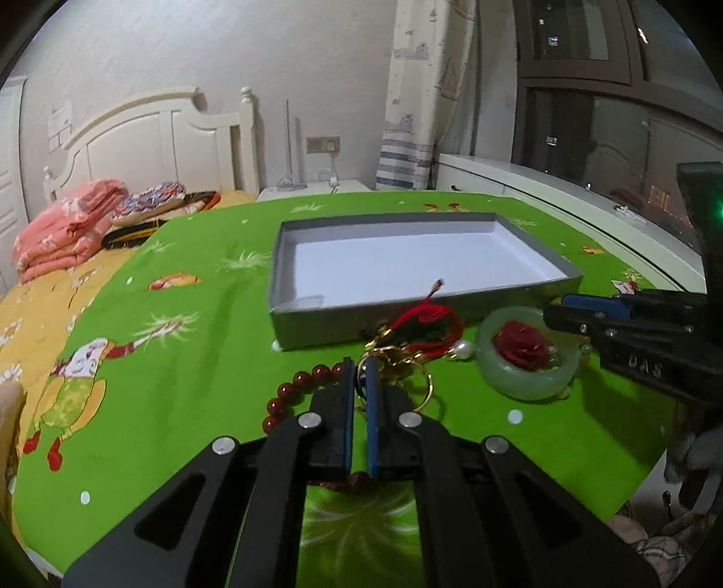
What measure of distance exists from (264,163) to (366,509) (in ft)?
4.907

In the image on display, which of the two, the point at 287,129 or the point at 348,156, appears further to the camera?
the point at 348,156

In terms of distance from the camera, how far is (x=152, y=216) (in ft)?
2.707

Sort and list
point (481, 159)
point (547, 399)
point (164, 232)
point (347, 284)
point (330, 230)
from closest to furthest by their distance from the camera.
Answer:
point (547, 399) < point (347, 284) < point (330, 230) < point (164, 232) < point (481, 159)

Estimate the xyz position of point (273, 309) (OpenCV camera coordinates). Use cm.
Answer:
(-5.6, 0.7, 17.3)

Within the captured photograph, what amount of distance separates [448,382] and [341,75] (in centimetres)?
152.4

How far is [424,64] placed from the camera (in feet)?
2.802

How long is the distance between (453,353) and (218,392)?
154 mm

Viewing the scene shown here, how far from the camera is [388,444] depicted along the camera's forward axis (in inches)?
2.62

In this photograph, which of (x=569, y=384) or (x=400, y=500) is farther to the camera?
(x=569, y=384)

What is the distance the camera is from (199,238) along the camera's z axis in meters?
0.357

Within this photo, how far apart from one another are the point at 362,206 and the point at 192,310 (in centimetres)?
33.0

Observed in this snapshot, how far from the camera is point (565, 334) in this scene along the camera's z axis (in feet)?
0.520

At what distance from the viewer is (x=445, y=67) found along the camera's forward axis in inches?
27.70

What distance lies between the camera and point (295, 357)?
0.179 m

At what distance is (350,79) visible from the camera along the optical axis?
112.2 cm

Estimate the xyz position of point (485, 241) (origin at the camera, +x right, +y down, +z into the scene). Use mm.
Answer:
(165, -74, 338)
